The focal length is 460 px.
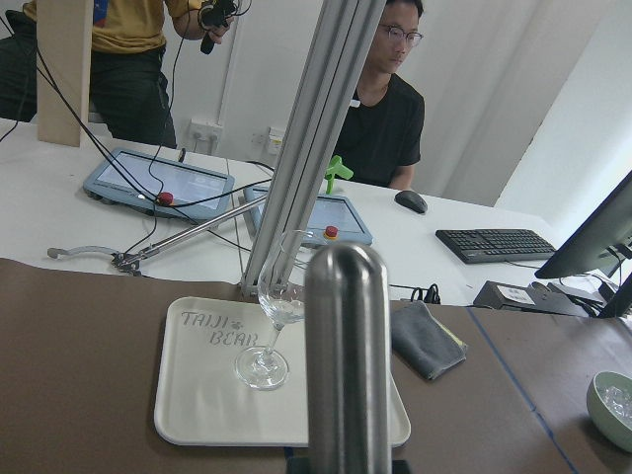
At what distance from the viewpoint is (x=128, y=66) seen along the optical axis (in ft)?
4.698

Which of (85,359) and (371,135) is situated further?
(371,135)

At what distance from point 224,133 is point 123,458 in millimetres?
2268

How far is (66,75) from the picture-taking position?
104.0cm

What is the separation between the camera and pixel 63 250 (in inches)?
31.49

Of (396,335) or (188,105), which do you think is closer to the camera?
(396,335)

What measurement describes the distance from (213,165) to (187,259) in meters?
0.438

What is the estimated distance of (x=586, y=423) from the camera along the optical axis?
69.6cm

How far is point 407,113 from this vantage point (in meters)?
1.640

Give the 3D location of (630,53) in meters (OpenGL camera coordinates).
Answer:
(1.399, 0.828, -2.031)

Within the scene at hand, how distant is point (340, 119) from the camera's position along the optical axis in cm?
56.2

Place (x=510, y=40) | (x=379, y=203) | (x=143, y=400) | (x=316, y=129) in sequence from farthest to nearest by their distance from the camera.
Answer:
1. (x=510, y=40)
2. (x=379, y=203)
3. (x=316, y=129)
4. (x=143, y=400)

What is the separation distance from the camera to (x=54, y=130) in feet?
3.618

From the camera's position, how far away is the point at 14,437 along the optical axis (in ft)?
1.413

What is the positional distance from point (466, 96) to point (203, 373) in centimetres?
238.1

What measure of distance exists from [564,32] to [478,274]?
4.855 feet

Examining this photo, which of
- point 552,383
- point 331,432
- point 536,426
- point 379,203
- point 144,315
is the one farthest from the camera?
point 379,203

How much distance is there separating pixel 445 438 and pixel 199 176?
32.44 inches

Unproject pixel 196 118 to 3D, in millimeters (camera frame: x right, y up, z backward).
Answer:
(-648, 654, -2470)

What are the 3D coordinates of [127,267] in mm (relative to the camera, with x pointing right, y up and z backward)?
(-335, -49, -816)

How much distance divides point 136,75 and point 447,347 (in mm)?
1239

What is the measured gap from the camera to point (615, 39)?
6.464 ft

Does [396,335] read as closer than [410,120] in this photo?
Yes
